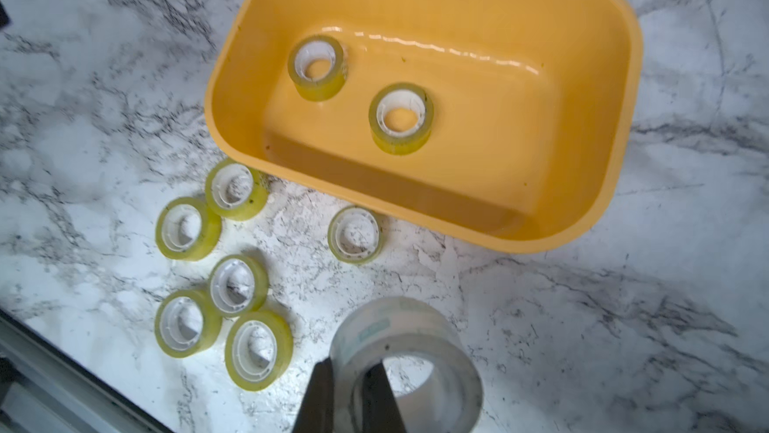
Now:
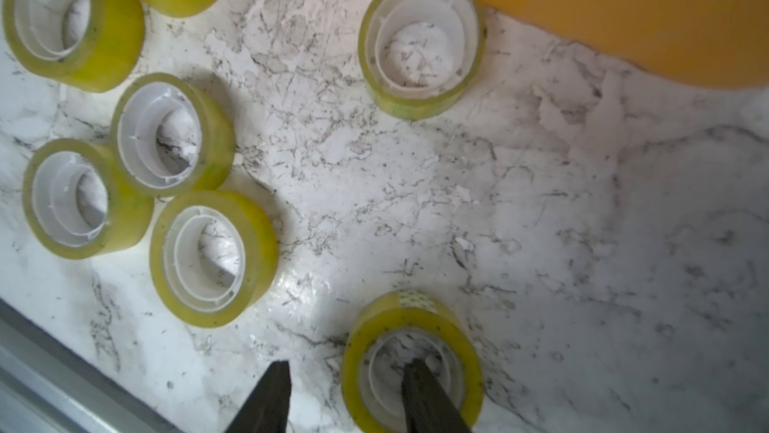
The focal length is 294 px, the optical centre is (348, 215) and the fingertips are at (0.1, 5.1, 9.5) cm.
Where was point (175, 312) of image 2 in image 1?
[237, 383]
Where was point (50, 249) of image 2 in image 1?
[167, 353]
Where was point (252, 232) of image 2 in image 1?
[280, 332]
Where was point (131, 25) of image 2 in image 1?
[215, 227]
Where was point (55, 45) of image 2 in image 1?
[177, 241]
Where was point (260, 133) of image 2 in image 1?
[282, 276]
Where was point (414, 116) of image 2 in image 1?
[359, 263]
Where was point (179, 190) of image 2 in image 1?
[241, 313]
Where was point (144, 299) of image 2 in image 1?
[213, 382]
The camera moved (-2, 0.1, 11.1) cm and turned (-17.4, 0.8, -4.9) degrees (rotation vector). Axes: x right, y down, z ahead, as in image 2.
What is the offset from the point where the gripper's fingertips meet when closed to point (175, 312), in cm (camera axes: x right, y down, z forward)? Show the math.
In image 1: (237, 383)
Lens distortion: small
Corrected for the turn = (237, 383) rotated by (17.4, -0.8, 4.9) degrees = (236, 271)
Disparity in x = 236 - 175 = 61 px
Pixels from centre = 236 - 348 = -112 px
Depth = (focal length × move right - pixels from centre × move ahead) / disparity = (294 × (-2) - (-112) × 11.1) / 61 = (-588 - (-1243.2)) / 61 = 655.2 / 61 = 10.7 cm
Right of the camera ≈ -6.3 cm
Down from the camera ≈ 3.3 cm
From the fingertips = (right, down, depth) - fingertips = (-6.3, 3.3, 10.7) - (0.1, 5.1, 9.5) = (-6.4, -1.8, 1.2) cm
Would closing now pinch that exact spot? no
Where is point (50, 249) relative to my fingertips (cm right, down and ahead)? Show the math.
In image 1: (167, 353)
Lens distortion: small
Corrected for the turn = (167, 353) rotated by (17.4, -0.8, 4.9) degrees = (169, 241)
Disparity in x = 169 - 50 = 119 px
Pixels from centre = 169 - 348 = -179 px
Depth = (focal length × move right - pixels from centre × move ahead) / disparity = (294 × (-2) - (-179) × 11.1) / 119 = (-588 - (-1986.9)) / 119 = 1398.9 / 119 = 11.8 cm
Right of the camera = (x - centre x) × depth / focal length = (50 - 348) × 11.8 / 294 = -12.0 cm
Down from the camera = (y - centre y) × depth / focal length = (249 - 215) × 11.8 / 294 = 1.4 cm
From the fingertips = (right, down, depth) - fingertips = (-12.0, 1.4, 11.8) - (0.1, 5.1, 9.5) = (-12.1, -3.7, 2.3) cm
Would closing now pinch that exact spot? no
